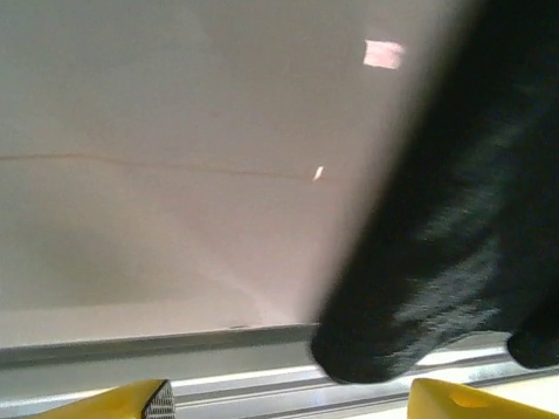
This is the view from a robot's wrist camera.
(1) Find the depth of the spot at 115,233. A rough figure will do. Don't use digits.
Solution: three inches
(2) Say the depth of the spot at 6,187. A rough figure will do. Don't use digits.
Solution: three inches
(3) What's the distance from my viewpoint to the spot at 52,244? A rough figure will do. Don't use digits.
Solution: three inches
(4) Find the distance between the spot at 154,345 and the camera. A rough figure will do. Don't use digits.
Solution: five inches
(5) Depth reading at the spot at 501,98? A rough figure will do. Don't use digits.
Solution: three inches
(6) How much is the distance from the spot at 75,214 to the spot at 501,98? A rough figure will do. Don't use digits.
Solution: three inches
